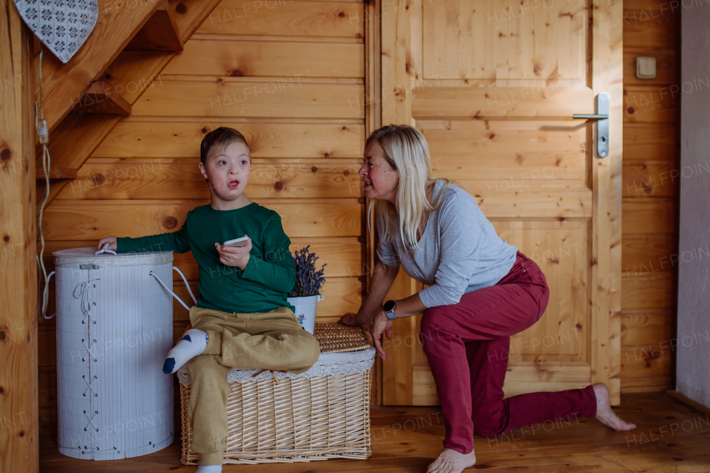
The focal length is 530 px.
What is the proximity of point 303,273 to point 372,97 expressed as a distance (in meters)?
0.74

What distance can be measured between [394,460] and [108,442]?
898mm

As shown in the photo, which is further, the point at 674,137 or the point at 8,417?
the point at 674,137

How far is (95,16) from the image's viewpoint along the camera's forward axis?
4.49 feet

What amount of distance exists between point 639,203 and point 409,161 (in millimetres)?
1241

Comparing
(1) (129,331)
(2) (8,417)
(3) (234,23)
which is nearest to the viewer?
(2) (8,417)

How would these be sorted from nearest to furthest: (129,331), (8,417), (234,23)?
(8,417) < (129,331) < (234,23)

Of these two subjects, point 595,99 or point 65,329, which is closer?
point 65,329

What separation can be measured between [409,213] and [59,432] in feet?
4.39

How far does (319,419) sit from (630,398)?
1394 millimetres

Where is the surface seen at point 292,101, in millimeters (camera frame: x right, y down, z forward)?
(-239, -522, 2042)

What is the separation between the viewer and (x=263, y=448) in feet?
5.43

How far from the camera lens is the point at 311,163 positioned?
6.77 feet

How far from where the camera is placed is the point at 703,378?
6.93ft

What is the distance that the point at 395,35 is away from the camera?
205 centimetres

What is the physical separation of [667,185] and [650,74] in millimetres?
476

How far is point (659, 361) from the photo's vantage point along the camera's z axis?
7.70 ft

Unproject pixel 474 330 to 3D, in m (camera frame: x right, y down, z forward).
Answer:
(0.36, 0.29, 1.64)

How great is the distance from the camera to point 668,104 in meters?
2.30

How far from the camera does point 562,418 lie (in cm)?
186

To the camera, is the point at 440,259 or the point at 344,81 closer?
the point at 440,259

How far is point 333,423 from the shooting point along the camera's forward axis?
66.1 inches

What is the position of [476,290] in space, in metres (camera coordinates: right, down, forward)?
(0.38, 0.17, 1.68)
